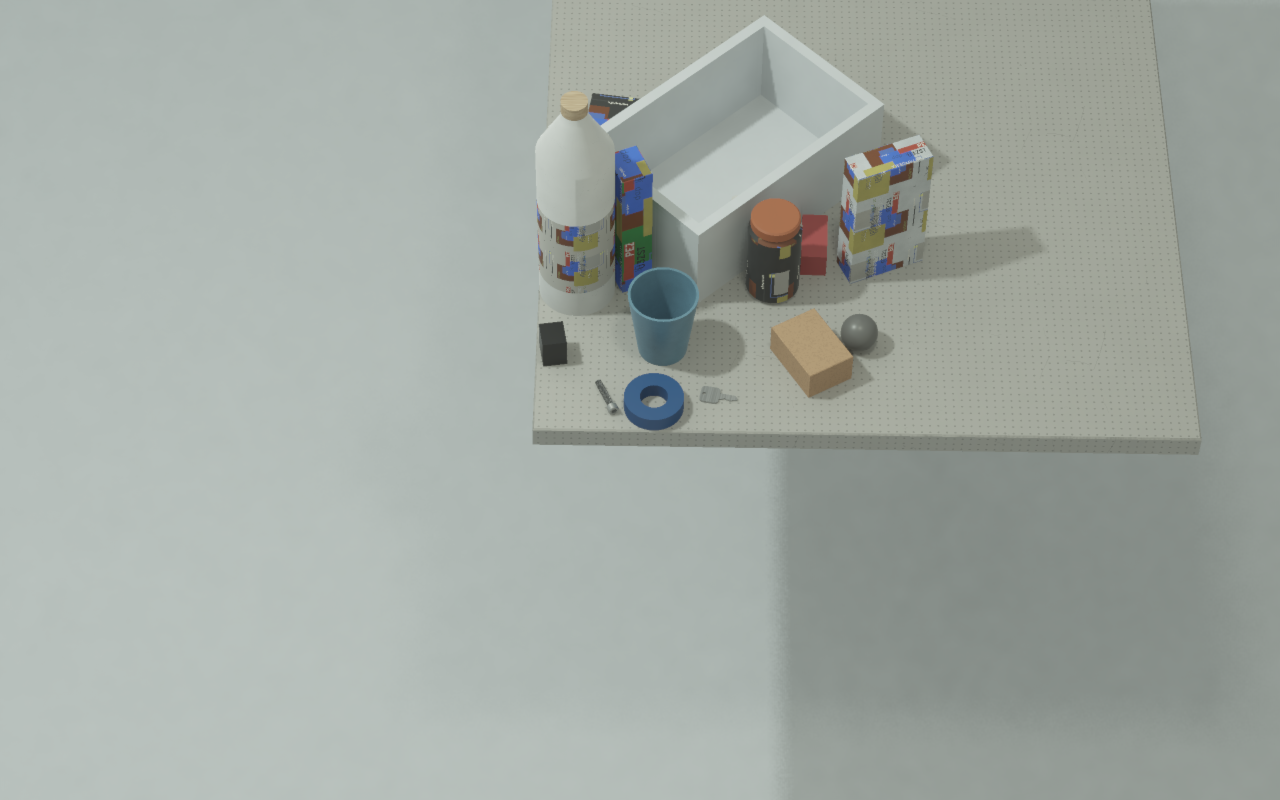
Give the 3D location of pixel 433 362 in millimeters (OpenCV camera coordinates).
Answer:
(-296, -54, 4647)

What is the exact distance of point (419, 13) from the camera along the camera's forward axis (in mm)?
5086

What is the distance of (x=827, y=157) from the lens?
376.2 centimetres

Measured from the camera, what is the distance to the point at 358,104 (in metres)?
4.963

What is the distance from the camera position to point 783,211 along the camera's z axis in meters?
3.674

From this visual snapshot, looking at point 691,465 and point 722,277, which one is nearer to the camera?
point 722,277

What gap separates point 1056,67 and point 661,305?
2.110ft

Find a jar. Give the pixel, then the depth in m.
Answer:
(774, 251), 3.671 m

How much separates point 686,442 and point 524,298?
111.5cm

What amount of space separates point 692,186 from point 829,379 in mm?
342

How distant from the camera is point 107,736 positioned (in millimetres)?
4252

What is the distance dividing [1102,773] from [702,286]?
95.0cm

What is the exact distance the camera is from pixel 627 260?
371.7 cm

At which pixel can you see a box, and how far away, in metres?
(884, 208), 3.686 metres

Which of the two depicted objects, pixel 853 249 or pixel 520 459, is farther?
pixel 520 459

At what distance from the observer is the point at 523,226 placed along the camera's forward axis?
4.810 metres

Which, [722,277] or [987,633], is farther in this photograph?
[987,633]

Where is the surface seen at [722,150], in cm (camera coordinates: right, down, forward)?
(9.9, -30.0, 389.5)

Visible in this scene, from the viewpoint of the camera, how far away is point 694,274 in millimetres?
3712
